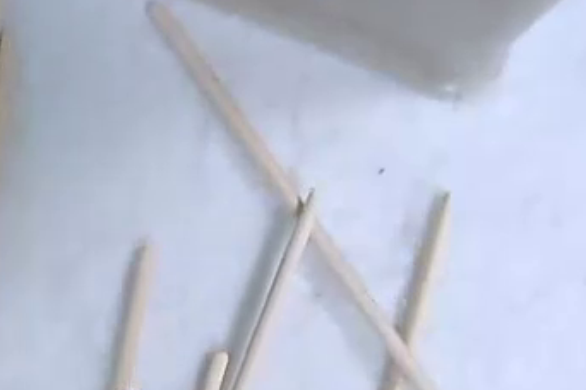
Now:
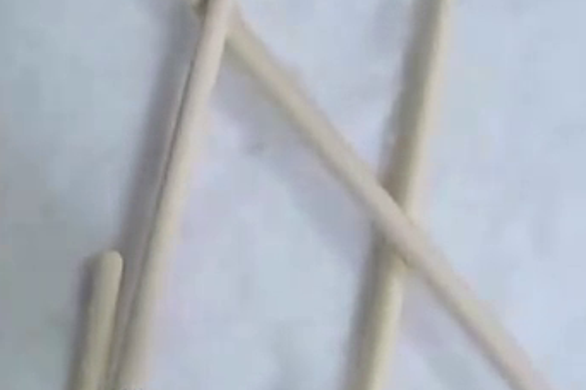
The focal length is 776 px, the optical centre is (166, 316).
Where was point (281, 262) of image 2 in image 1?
[328, 371]
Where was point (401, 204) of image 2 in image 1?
[406, 342]
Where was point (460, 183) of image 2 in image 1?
[443, 335]
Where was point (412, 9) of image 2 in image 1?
[421, 227]
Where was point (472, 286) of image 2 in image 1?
out of view
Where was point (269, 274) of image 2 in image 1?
[319, 377]
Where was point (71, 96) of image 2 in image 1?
[207, 253]
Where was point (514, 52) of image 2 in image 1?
[482, 260]
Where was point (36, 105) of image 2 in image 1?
[186, 256]
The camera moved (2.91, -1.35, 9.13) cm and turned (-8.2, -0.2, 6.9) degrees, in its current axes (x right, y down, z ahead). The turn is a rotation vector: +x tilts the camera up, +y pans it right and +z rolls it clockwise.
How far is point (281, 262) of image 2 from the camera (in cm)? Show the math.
Match in image 1: (328, 371)
Lens distortion: small
Without the rotation = (328, 371) rotated by (8.2, 0.2, -6.9) degrees = (330, 240)
Shift in x = 330 − 281 = 49 px
Pixels from centre = 330 − 166 = 164 px
Depth = (focal length × move right − pixels from centre × move ahead) / shift = (776 × 2.91 − 164 × 9.13) / 49 = (2258.16 − 1497.32) / 49 = 760.84 / 49 = 15.5 cm
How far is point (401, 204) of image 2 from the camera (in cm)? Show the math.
Match in image 1: (406, 342)
Lens distortion: small
Without the rotation = (406, 342) rotated by (8.2, 0.2, -6.9) degrees = (406, 201)
Shift in x = 406 − 401 = 5 px, too small to triangulate
Estimated depth ≈ 15.9 cm
